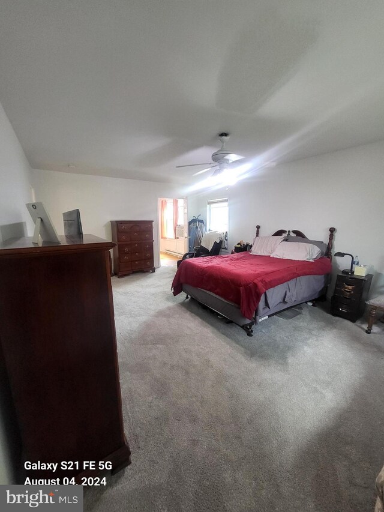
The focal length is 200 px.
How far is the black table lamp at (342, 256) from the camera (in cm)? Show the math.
Endpoints: (345, 252), (345, 274)
True span ≈ 31.5 cm
Apparent span = 274 − 252 = 22 px
Depth = focal length × true span ÷ apparent span = 200 × 31.5 ÷ 22 = 286.4 cm
